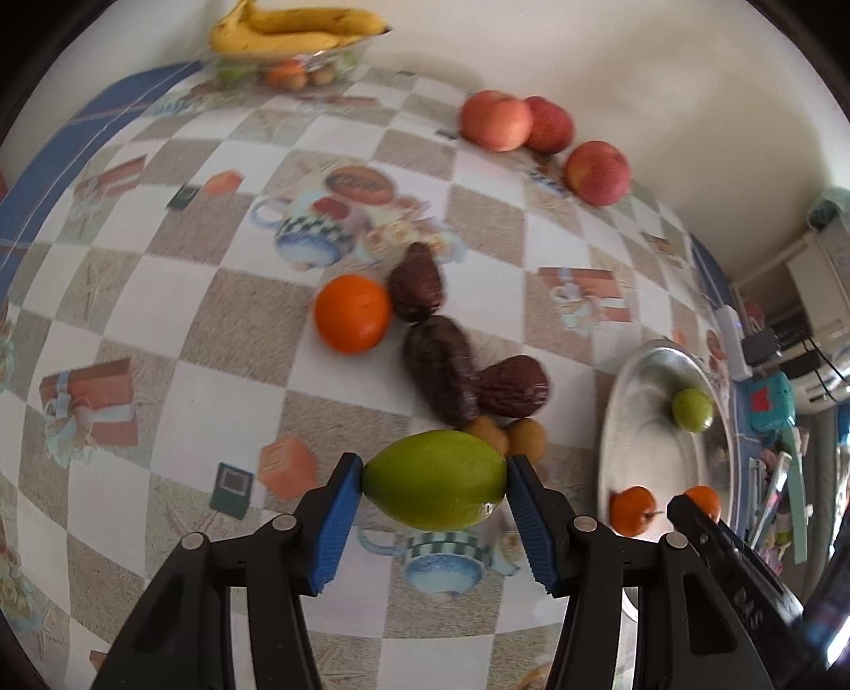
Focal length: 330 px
Using top-left origin pixel coordinates, which of the wrinkled dark fruit near [435, 351] or the green fruit near [432, 480] has the maximum vertical coordinate? the green fruit
Would a camera move just long enough to touch the wrinkled dark fruit near [435, 351] be too short to touch the green fruit near [432, 480]? no
Once the picture is rotated 180 degrees, which would have the smaller top-origin y pixel value, the green fruit near [432, 480] or the wrinkled dark fruit near [435, 351]? the green fruit
